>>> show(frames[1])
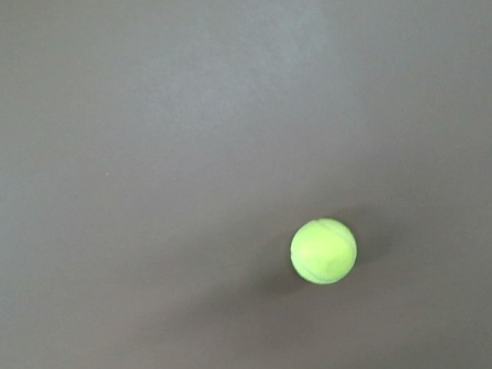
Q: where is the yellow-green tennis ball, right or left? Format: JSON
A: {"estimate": "right"}
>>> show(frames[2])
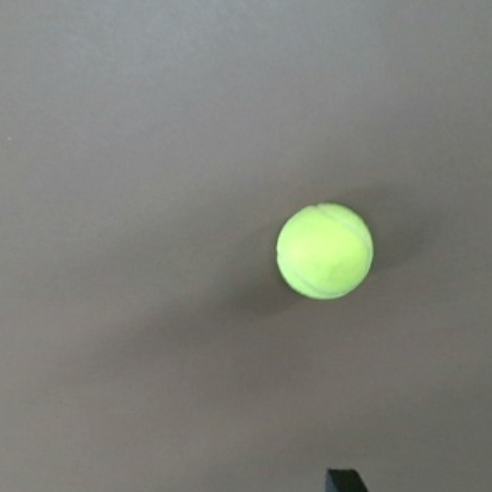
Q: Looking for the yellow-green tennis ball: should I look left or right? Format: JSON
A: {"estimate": "right"}
